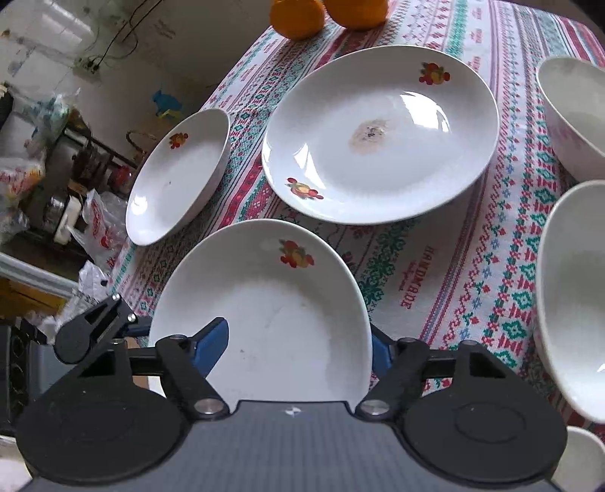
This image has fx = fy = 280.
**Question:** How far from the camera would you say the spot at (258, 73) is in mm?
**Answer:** 334 mm

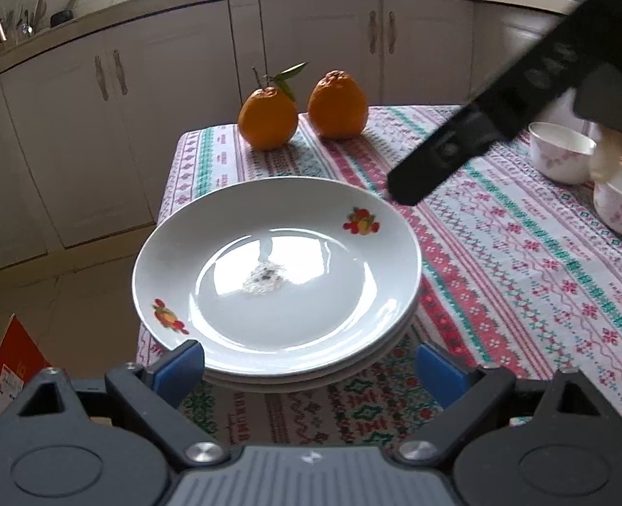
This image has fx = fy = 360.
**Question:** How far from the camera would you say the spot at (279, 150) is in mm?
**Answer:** 455 mm

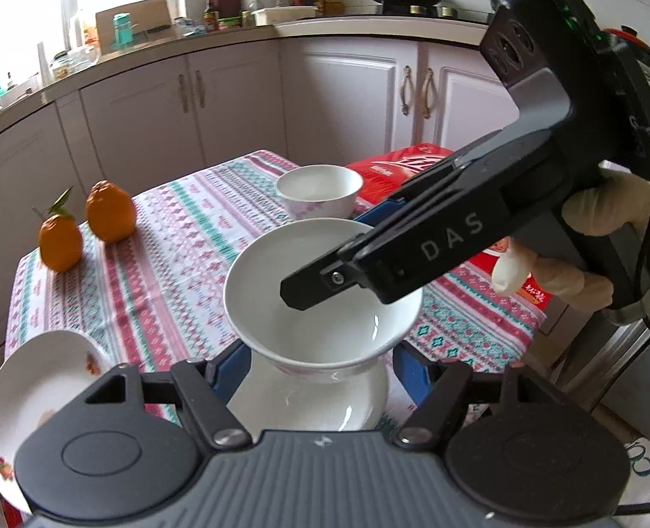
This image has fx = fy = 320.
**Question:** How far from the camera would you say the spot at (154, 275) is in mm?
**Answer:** 343 mm

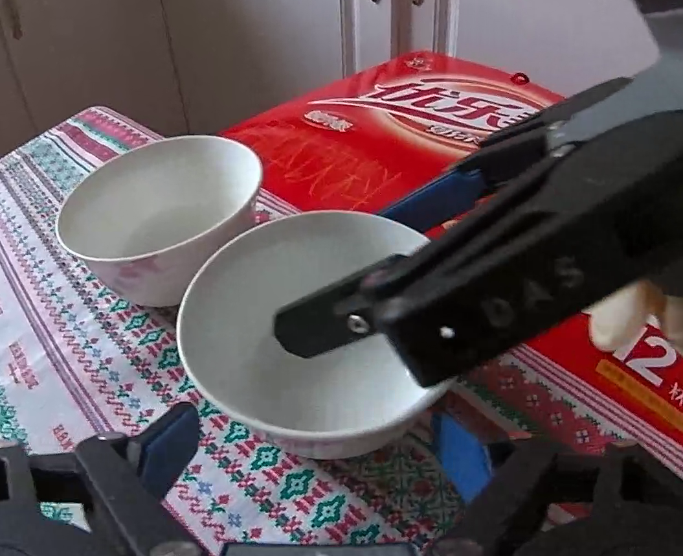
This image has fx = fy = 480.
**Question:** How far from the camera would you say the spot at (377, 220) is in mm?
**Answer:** 207 mm

